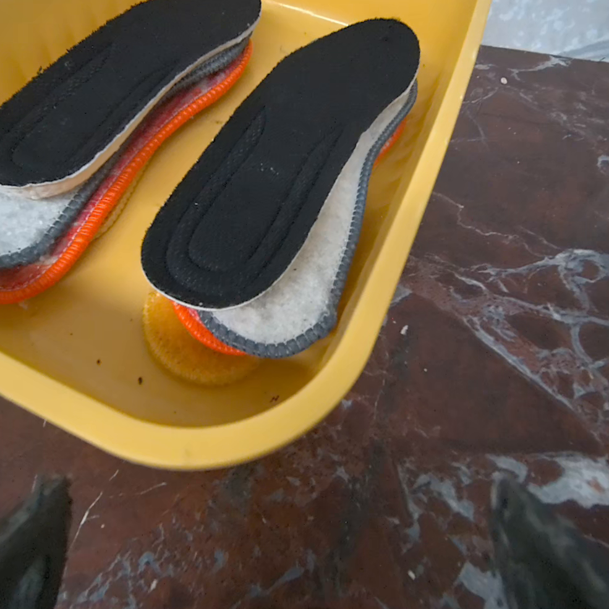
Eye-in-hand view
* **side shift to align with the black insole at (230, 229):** left: 2.1 cm
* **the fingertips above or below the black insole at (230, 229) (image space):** below
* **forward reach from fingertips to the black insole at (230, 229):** 10.2 cm
